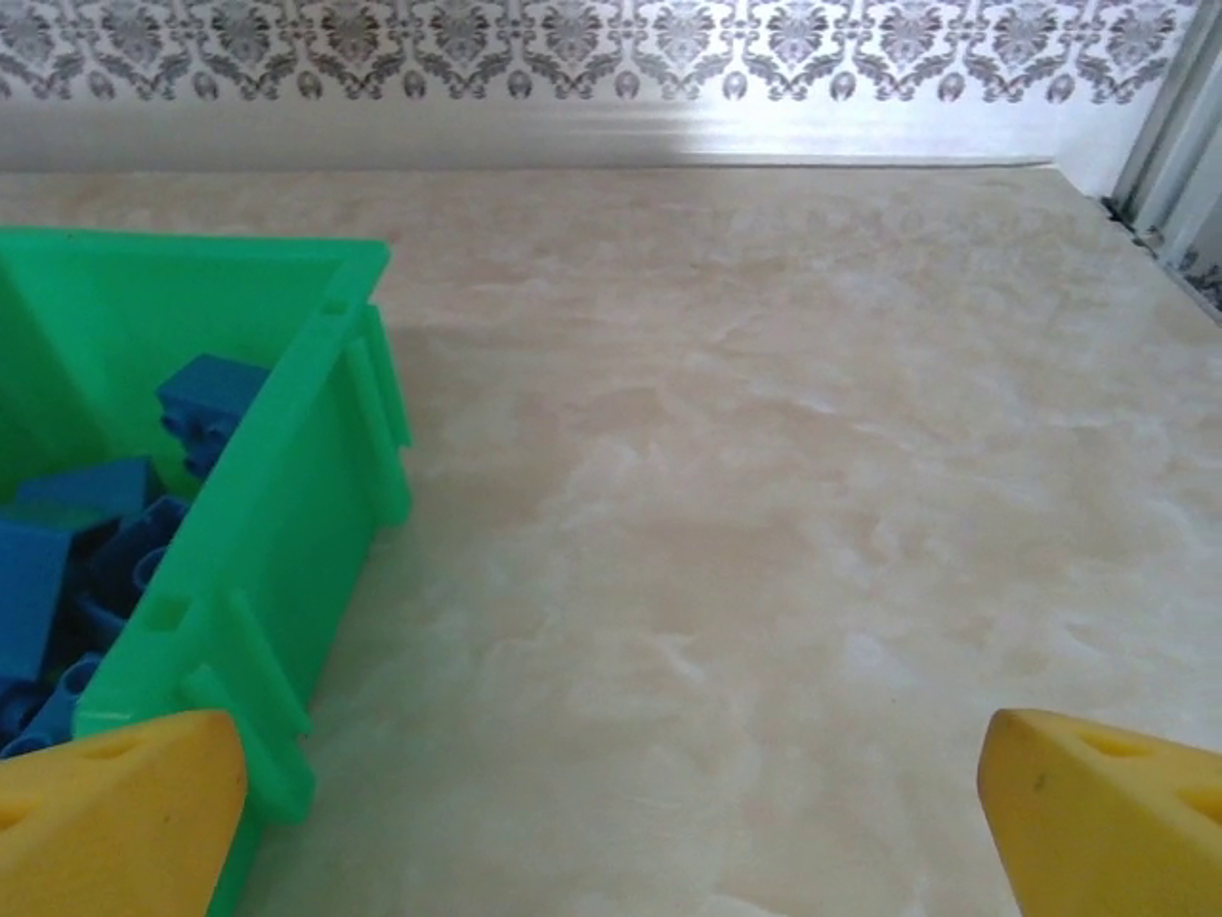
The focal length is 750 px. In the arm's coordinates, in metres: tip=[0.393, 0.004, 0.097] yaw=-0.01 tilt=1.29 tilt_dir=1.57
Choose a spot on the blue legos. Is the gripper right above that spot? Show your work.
Blue legos: at (73, 547)
Going straight down, the gripper lands: below the image
Gap right in the image ≈ -0.121 m
Gap up in the image ≈ 0.066 m
Image right, in the arm's axes = (cos(yaw), sin(yaw)) = (cos(-0.01), sin(-0.01)) = (1.000, -0.010)
Image up, in the arm's axes = (-sin(yaw), cos(yaw)) = (0.010, 1.000)
Move = gap right · image right + gap up · image up = -0.121 · (1.000, -0.010) + 0.066 · (0.010, 1.000) = (-0.120, 0.067) m
Goal = tip + move = (0.393, 0.004) + (-0.120, 0.067) = (0.273, 0.071) m
Distance to move = √((-0.120)² + 0.067²) = 0.137 m
Lined up (within 0.02 m)? 0.137 ≥ 0.02, so no
